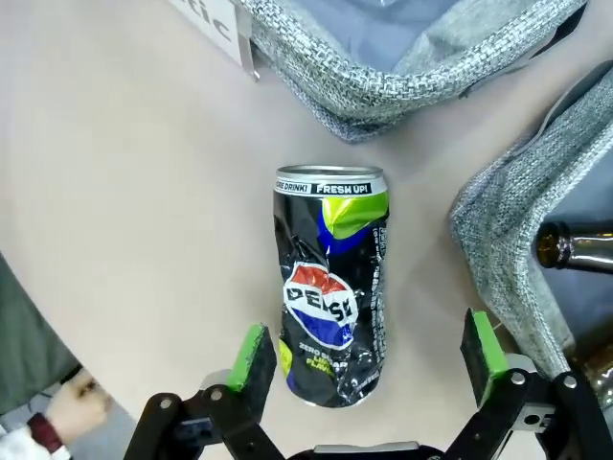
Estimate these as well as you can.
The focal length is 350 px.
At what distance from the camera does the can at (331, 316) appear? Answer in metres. About 0.167 meters.
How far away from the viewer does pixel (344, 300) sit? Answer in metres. About 0.166 meters.
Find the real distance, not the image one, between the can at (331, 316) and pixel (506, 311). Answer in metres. About 0.087 meters.
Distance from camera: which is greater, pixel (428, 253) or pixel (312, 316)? Pixel (428, 253).
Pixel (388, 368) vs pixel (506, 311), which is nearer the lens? Pixel (506, 311).
